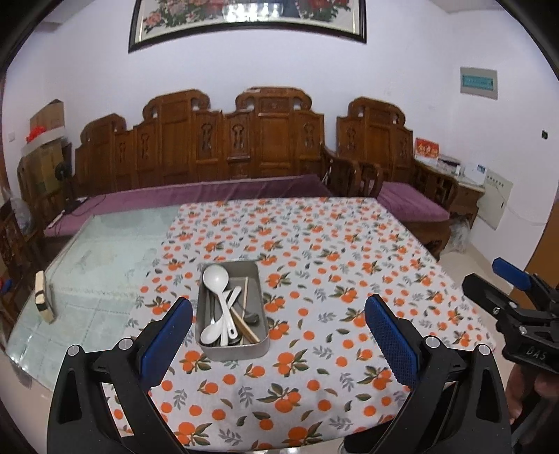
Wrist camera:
What is the depth value of the grey metal tray located at (x=251, y=287)? Answer: Somewhere near 46 cm.
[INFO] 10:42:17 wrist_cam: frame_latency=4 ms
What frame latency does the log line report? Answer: The log line reports a frame latency of 4 ms.
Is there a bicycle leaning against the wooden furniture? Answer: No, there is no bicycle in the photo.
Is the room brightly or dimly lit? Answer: The room is brightly lit.
what's the real distance the spot located at (x=252, y=317) to the large white ladle located at (x=216, y=277) Answer: 12 cm or so.
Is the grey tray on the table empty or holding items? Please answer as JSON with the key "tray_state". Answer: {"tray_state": "holding items"}
